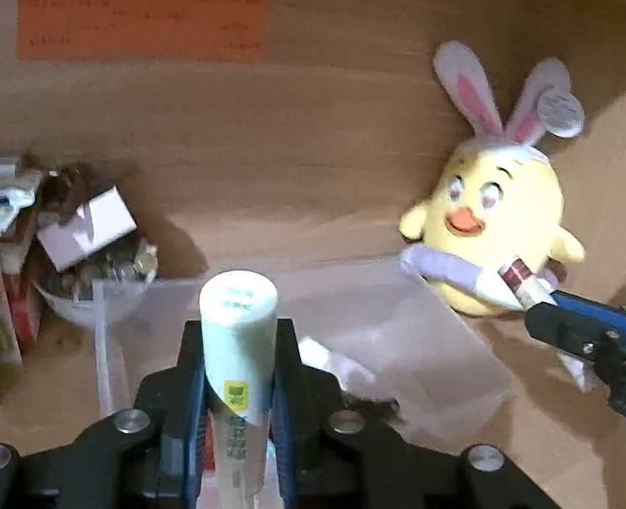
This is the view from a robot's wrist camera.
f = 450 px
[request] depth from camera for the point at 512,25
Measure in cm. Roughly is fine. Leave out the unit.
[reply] 44
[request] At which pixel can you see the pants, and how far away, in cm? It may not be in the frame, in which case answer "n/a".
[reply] n/a
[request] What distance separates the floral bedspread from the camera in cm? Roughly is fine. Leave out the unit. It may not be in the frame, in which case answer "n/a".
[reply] n/a
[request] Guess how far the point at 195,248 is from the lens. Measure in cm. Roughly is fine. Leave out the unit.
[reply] 44
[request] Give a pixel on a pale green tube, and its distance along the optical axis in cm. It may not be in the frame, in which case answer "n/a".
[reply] 237,325, 9 cm
